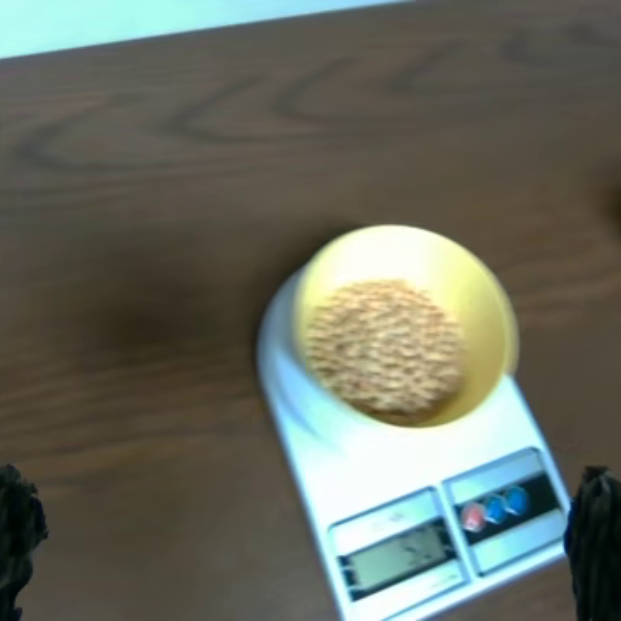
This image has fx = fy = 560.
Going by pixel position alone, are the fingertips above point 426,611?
Yes.
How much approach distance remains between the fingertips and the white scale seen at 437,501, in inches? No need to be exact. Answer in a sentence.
Counting only the direction the gripper points, the white scale seen at 437,501 is ahead of the jaw tips by 7 inches.
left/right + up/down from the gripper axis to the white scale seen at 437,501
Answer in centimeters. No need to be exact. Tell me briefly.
You'd move 7 centimeters right and 17 centimeters down.
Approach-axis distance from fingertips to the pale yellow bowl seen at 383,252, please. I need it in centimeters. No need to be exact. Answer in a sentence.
Measured along the approach axis, the fingertips are short of the pale yellow bowl seen at 383,252 by 25 centimeters.
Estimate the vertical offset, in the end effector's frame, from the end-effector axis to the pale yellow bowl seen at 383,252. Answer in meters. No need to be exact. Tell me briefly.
Move the gripper 0.04 meters down.
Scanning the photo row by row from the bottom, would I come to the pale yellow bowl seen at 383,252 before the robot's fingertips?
No.
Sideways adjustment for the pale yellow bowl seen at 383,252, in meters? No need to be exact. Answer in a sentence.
The lateral offset of the pale yellow bowl seen at 383,252 from the gripper fingertips is 0.04 meters right.
